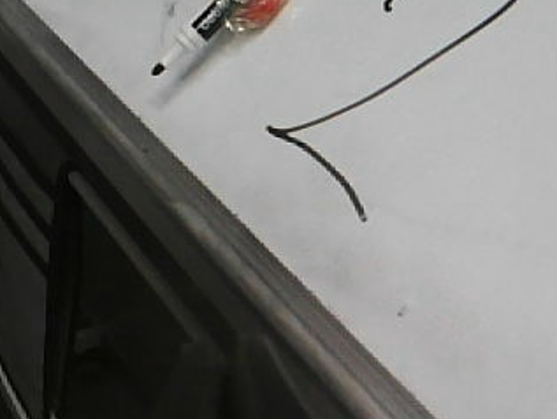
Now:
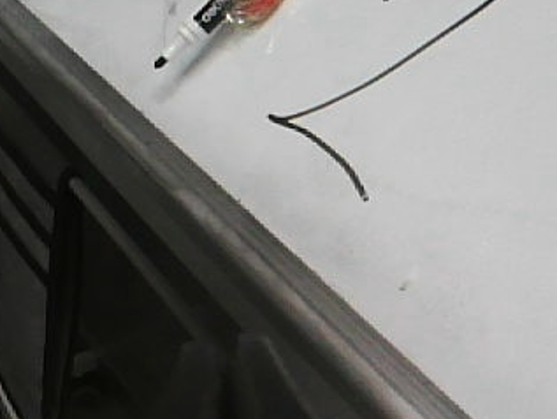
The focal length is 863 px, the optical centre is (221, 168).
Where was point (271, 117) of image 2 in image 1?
[270, 129]
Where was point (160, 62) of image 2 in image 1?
[158, 69]
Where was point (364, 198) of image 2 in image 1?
[363, 218]
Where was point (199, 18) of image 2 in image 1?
[197, 25]
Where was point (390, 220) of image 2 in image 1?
[390, 243]
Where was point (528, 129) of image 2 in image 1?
[530, 154]
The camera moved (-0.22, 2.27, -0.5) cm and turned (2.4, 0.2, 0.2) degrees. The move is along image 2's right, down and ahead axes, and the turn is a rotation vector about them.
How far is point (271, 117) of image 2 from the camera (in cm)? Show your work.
Same point in image 1: (270, 129)
Lens distortion: small
With the camera's turn undone = (270, 129) rotated by (-2.4, -0.2, -0.2) degrees = (267, 165)
Parallax in y = 165 − 117 = 48 px
Pixels from centre = 165 − 168 = -3 px
Depth = (focal length × move down − pixels from centre × move ahead) ÷ parallax = (863 × 2.27 − (-3) × (-0.5)) ÷ 48 = (1959.01 − 1.5) ÷ 48 = 1957.51 ÷ 48 = 40.8 cm
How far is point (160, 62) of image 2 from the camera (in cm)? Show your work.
Same point in image 1: (158, 69)
Lens distortion: small
With the camera's turn undone = (158, 69) rotated by (-2.4, -0.2, -0.2) degrees = (155, 106)
Parallax in y = 106 − 62 = 44 px
Pixels from centre = 106 − 168 = -62 px
Depth = (focal length × move down − pixels from centre × move ahead) ÷ parallax = (863 × 2.27 − (-62) × (-0.5)) ÷ 44 = (1959.01 − 31) ÷ 44 = 1928.01 ÷ 44 = 43.8 cm
